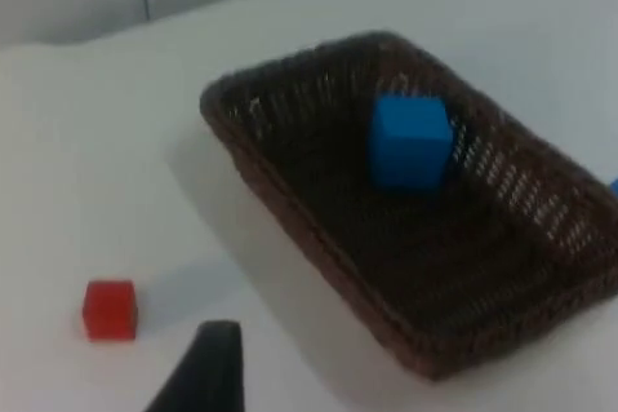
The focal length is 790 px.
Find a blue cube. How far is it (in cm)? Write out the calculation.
Location: (410, 140)
Edges: (406, 190), (417, 95)
Apparent size = √((417 - 406)² + (190 - 95)²) = 96 px
Actual size ≈ 7.1 cm
Distance from the camera = focal length · actual size / apparent size = 790 · 7.1 / 96 = 58.4 cm
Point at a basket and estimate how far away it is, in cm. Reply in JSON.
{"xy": [284, 208], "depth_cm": 50.2}
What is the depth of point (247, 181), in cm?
55.5
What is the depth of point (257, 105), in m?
0.610
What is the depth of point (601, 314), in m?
0.517
